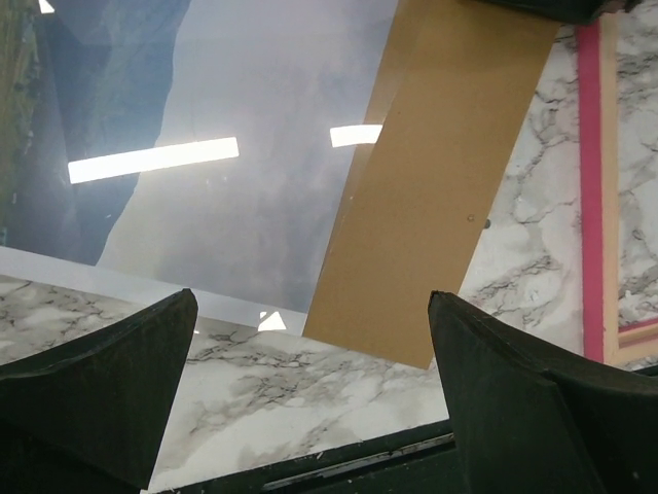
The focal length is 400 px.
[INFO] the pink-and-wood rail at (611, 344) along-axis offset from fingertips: 6.7 centimetres
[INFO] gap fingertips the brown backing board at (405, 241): 14.5 centimetres
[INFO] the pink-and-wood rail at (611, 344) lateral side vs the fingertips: Right
